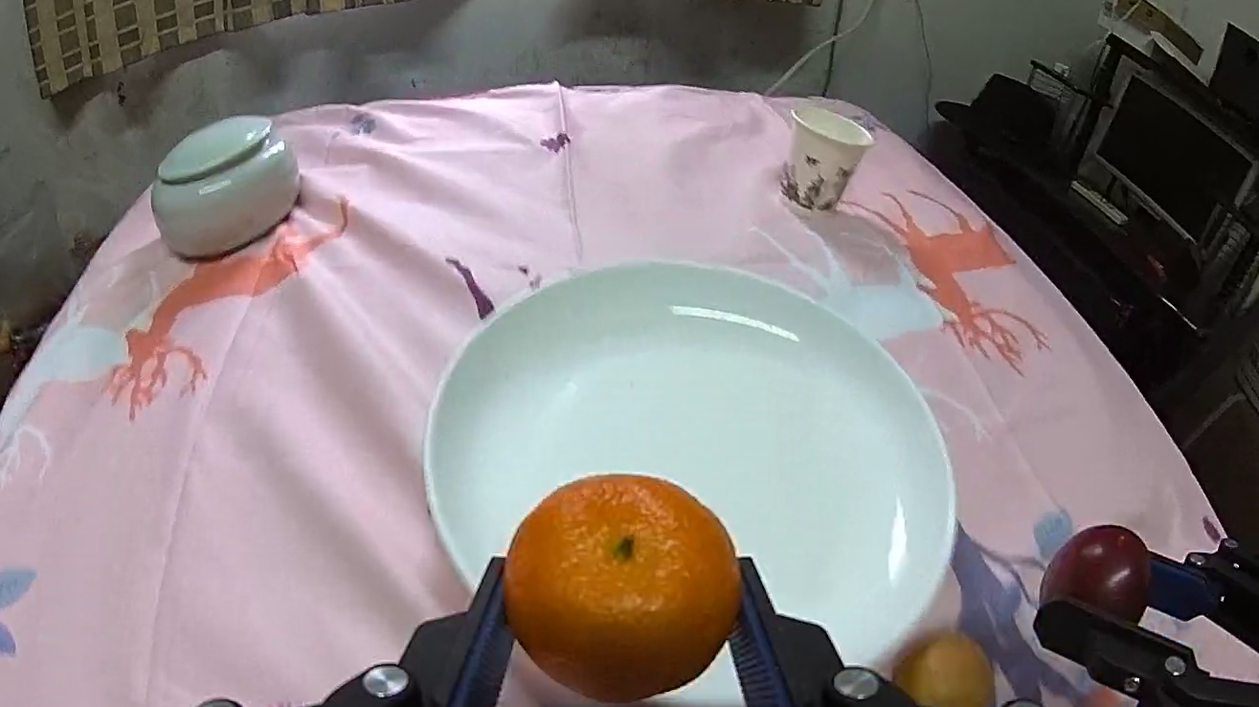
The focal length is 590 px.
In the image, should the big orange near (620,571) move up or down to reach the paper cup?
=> up
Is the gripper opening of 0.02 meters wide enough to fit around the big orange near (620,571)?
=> no
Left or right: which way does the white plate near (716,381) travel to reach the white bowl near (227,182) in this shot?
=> left
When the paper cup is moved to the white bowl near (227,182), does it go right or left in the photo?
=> left
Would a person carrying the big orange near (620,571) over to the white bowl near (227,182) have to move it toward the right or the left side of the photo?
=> left
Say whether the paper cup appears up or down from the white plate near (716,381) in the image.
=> up
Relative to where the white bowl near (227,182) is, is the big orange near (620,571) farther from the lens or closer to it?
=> closer
